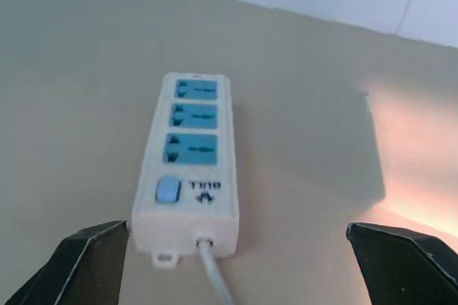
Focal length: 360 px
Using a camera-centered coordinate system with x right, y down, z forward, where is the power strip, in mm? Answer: (-12, 4, 176)
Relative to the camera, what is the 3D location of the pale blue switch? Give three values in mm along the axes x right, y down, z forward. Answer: (-22, -7, 184)
